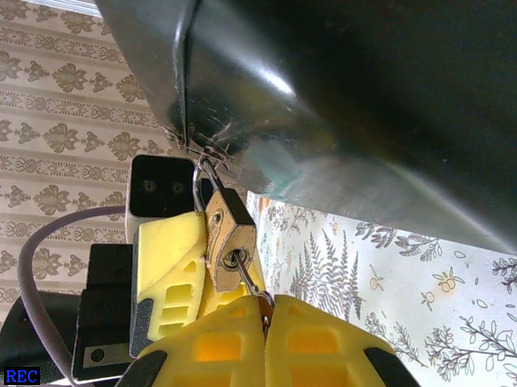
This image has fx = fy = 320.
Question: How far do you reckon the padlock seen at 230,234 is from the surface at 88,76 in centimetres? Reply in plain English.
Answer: Just about 79.2 cm.

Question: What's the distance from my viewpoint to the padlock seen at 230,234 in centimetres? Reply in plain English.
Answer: The depth is 10.1 cm.

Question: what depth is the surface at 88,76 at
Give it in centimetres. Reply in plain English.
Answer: Somewhere near 72.6 cm.

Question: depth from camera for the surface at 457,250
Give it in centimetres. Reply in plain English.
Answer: About 15.4 cm.

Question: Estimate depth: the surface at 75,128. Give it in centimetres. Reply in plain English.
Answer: The depth is 71.5 cm.

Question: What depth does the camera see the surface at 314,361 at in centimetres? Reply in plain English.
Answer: 6.0 cm, roughly.

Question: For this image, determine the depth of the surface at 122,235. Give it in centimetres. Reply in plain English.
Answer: 72.9 cm or so.

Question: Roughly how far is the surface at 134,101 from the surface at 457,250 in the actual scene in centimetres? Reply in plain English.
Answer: 75.8 cm or so.

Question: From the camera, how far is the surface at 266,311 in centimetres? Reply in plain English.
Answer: 7.9 cm from the camera.

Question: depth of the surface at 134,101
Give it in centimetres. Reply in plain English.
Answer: Approximately 74.9 cm.

